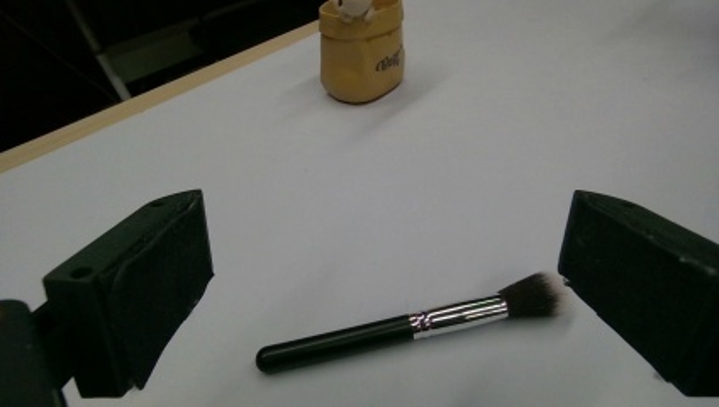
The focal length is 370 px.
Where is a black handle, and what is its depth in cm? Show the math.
Pixel: (295, 353)
Edges: (256, 362), (411, 327)
Size in the image = √((411 − 256)² + (362 − 327)²) = 159 px
Actual size ≈ 7.4 cm
Distance from the camera = focal length × actual size / size in the image = 370 × 7.4 / 159 = 17.2 cm
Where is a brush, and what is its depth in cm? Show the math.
Pixel: (528, 301)
Edges: (257, 353), (561, 291)
Size in the image = √((561 − 257)² + (353 − 291)²) = 310 px
Actual size ≈ 15.2 cm
Distance from the camera = focal length × actual size / size in the image = 370 × 15.2 / 310 = 18.1 cm
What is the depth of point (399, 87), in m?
0.366
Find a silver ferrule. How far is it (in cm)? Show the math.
Pixel: (468, 314)
Edges: (413, 327), (505, 304)
Size in the image = √((505 − 413)² + (327 − 304)²) = 95 px
Actual size ≈ 4.6 cm
Distance from the camera = focal length × actual size / size in the image = 370 × 4.6 / 95 = 17.9 cm
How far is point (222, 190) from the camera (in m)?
0.275
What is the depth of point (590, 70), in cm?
35.2
